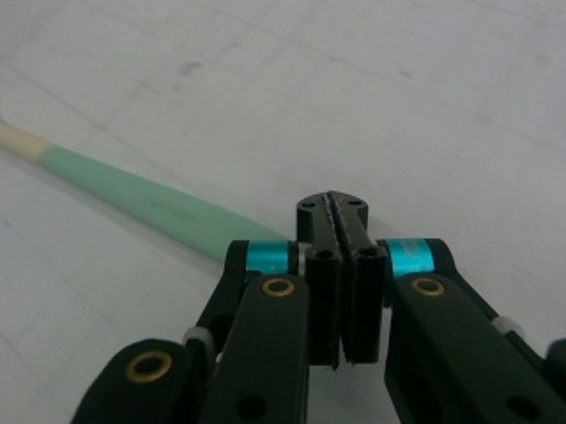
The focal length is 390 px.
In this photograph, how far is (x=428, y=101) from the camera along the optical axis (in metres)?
0.13

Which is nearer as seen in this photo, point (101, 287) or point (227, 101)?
point (101, 287)

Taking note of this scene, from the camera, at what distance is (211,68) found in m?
0.15

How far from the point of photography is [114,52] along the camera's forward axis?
0.17 meters

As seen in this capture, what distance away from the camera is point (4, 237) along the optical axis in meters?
0.14

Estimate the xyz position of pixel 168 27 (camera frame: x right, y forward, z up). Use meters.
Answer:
(-0.050, 0.169, 0.082)

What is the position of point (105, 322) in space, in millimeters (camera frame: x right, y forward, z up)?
(-53, 116, -33)

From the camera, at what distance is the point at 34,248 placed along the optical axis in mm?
132

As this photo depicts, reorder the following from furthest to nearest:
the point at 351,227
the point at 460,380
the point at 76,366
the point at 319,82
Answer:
the point at 319,82 → the point at 76,366 → the point at 351,227 → the point at 460,380

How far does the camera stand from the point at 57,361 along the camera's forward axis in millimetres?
114

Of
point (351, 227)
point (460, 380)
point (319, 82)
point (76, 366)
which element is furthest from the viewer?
point (319, 82)

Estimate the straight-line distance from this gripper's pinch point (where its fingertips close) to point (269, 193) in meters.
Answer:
0.02

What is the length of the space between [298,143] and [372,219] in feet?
0.12

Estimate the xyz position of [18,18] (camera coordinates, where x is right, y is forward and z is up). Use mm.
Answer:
(-133, 193, 97)

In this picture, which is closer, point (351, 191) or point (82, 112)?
point (351, 191)

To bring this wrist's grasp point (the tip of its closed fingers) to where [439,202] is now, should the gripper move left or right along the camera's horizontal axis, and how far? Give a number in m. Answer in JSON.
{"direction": "right", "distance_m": 0.036}

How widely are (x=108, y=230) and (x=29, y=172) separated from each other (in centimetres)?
4.8

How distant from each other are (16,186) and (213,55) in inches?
3.57

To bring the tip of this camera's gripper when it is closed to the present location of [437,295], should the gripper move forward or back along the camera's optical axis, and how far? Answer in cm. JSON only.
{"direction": "back", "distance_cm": 4.7}

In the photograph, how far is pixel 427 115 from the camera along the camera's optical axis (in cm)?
12.6

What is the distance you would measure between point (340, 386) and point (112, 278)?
0.08 meters

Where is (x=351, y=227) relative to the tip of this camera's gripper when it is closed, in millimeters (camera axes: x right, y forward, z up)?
(5, -27, 3)

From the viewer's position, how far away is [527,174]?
0.366 feet

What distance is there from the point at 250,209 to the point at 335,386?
0.188ft

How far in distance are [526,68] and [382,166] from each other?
0.201ft

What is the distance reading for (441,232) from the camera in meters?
0.11

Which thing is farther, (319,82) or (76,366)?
(319,82)
